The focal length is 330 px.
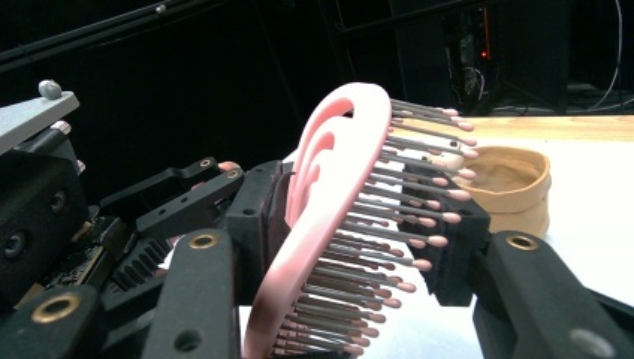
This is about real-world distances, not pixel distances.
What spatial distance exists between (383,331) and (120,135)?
41.03 inches

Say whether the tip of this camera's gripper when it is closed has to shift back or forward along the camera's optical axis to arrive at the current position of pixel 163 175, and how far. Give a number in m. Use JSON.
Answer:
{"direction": "forward", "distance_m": 0.045}

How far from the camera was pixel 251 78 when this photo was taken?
1.296 metres

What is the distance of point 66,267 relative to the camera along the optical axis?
11.0 cm

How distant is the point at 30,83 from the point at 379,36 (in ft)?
3.891

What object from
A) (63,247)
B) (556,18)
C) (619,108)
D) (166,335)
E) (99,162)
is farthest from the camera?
(619,108)

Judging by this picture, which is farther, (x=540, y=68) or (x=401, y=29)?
(x=540, y=68)

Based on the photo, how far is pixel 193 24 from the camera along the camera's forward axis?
1098 mm

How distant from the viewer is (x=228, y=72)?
1221mm

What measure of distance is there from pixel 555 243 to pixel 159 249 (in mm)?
296

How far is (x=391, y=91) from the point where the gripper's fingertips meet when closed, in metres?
1.453

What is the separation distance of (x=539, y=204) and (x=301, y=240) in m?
0.235

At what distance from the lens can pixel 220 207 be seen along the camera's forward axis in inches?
5.92

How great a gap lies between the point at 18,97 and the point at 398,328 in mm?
1094

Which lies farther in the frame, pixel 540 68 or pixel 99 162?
pixel 540 68

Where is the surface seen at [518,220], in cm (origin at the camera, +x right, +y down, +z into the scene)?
(14.9, 3.0, 23.7)

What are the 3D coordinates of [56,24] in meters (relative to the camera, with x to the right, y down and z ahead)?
(-0.702, -0.421, 0.872)

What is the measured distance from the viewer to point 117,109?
994mm

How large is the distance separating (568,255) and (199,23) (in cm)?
120.6

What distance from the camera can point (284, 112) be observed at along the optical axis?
143.4 centimetres

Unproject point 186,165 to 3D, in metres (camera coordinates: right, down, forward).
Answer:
(-0.465, -0.054, 1.163)

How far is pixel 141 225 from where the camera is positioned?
133mm

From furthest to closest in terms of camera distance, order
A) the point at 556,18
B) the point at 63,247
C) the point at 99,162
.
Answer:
the point at 556,18, the point at 99,162, the point at 63,247

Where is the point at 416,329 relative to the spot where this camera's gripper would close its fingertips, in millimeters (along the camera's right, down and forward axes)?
(68, 106, 135)

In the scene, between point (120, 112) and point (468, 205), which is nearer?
point (468, 205)

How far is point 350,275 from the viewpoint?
78 mm

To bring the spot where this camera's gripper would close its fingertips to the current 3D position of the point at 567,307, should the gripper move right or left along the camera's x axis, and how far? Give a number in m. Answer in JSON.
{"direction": "right", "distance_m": 0.032}
